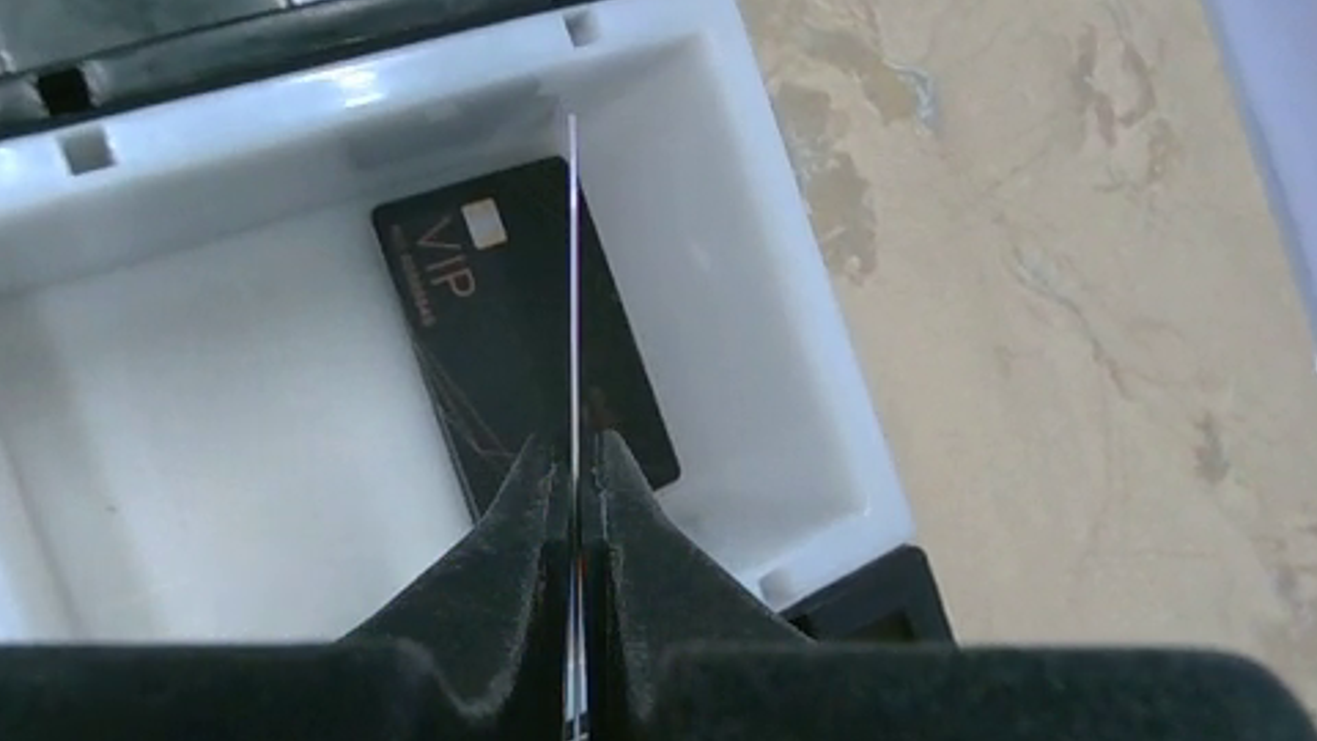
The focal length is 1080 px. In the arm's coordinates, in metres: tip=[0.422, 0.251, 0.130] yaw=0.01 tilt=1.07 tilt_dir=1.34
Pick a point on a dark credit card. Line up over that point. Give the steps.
Dark credit card: pixel (476, 253)
Spot straight below the gripper: (386, 463)
Error right in the image ≈ 0.019 m
Error up in the image ≈ 0.050 m
Image right, in the arm's axes = (cos(yaw), sin(yaw)) = (cos(0.01), sin(0.01)) = (1.000, 0.010)
Image up, in the arm's axes = (-sin(yaw), cos(yaw)) = (-0.010, 1.000)
Move = error right * image right + error up * image up = 0.019 * (1.000, 0.010) + 0.050 * (-0.010, 1.000) = (0.018, 0.050) m
Goal = tip + move = (0.422, 0.251) + (0.018, 0.050) = (0.440, 0.301) m
Length of the move = sqrt(0.018^2 + 0.050^2) = 0.053 m
Lined up before the move (within 0.02 m)? 0.053 >= 0.02, so no
